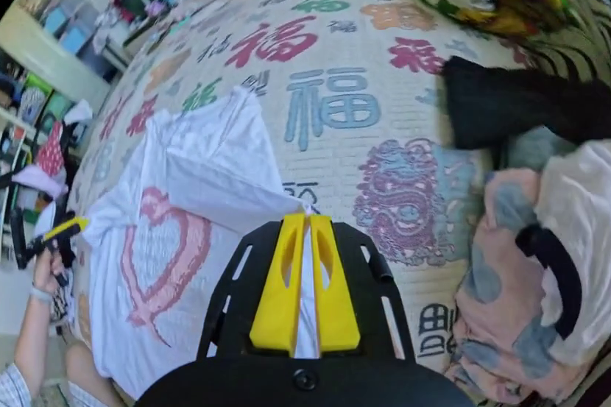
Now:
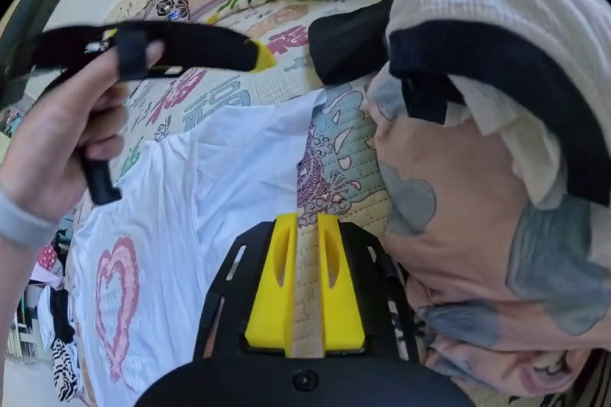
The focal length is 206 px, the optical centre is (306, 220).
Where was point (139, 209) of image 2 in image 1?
[217, 162]
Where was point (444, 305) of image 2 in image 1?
[473, 341]
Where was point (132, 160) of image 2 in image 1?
[203, 99]
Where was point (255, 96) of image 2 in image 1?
[384, 112]
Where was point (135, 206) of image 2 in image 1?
[209, 156]
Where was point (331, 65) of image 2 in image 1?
[471, 139]
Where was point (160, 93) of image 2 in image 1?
[245, 31]
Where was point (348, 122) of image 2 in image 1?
[460, 192]
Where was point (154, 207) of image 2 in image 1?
[247, 176]
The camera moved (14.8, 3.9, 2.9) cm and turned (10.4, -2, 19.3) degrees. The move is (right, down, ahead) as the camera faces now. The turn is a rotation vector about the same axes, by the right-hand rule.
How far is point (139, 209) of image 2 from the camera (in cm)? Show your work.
Same point in image 1: (217, 162)
Lens distortion: too large to triangulate
Depth by eye ≈ 28.2 cm
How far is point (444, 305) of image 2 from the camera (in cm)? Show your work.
Same point in image 1: (473, 341)
Lens distortion: too large to triangulate
Depth by eye ≈ 10.7 cm
